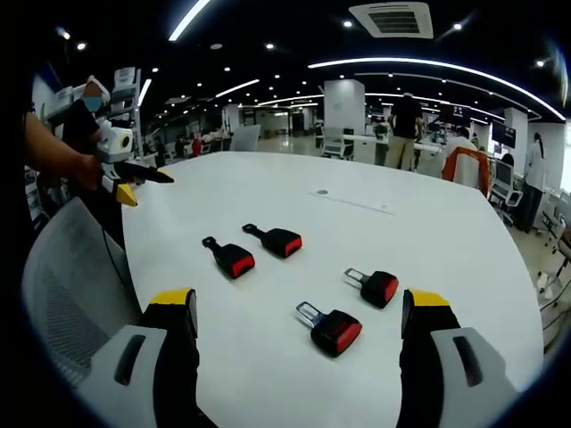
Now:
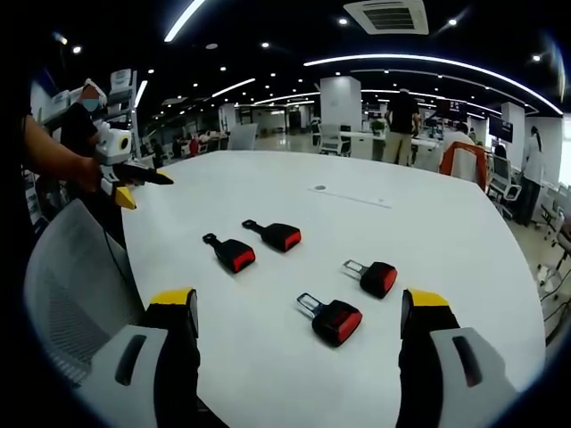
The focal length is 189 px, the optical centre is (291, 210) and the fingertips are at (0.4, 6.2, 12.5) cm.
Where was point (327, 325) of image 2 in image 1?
[326, 336]
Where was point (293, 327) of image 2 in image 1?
[291, 335]
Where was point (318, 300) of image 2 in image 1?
[318, 310]
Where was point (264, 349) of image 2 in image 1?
[262, 357]
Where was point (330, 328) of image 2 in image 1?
[329, 339]
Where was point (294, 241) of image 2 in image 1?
[295, 247]
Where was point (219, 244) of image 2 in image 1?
[219, 248]
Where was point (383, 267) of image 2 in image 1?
[384, 276]
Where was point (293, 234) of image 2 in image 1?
[293, 241]
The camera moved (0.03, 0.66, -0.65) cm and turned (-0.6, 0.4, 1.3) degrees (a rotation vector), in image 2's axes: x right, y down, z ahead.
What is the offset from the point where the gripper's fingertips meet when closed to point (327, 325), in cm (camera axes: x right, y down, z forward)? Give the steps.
Match in image 1: (326, 336)
Lens distortion: too large to triangulate
Estimated depth ≈ 18.2 cm
Right of the camera ≈ 4.1 cm
Down from the camera ≈ 13.1 cm
Offset = (right, down, depth) − fingertips = (4.1, 13.1, 18.2) − (0.4, 6.2, 12.5) = (3.7, 6.9, 5.7) cm
Would closing now pinch that exact spot? no
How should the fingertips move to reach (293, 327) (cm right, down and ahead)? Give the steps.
Match in image 1: (291, 335)
Lens distortion: too large to triangulate
Estimated depth ≈ 20.7 cm
Right of the camera ≈ 0.2 cm
Down from the camera ≈ 15.0 cm
Offset = (right, down, depth) − fingertips = (0.2, 15.0, 20.7) − (0.4, 6.2, 12.5) = (-0.2, 8.8, 8.2) cm
Would closing now pinch that exact spot? no
